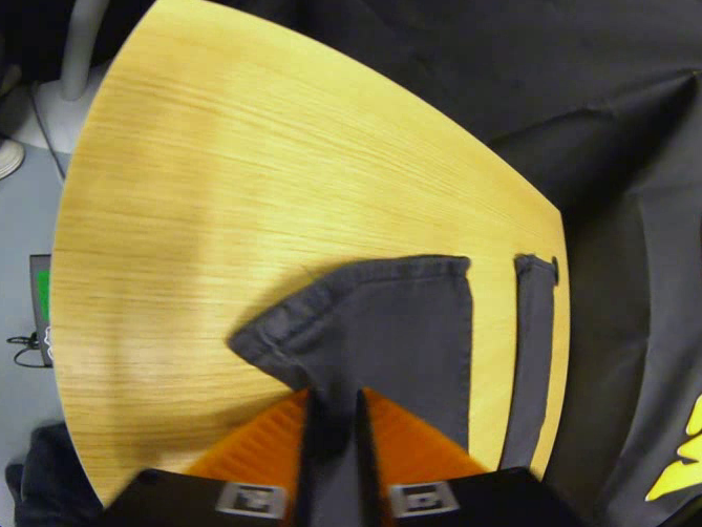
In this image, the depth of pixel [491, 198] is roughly 294 millimeters.
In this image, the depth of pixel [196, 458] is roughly 99 millimeters.
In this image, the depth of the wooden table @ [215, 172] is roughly 121 millimeters.
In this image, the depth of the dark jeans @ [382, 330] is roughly 167 millimeters.
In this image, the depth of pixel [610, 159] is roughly 446 millimeters.
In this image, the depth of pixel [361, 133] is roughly 181 millimeters.
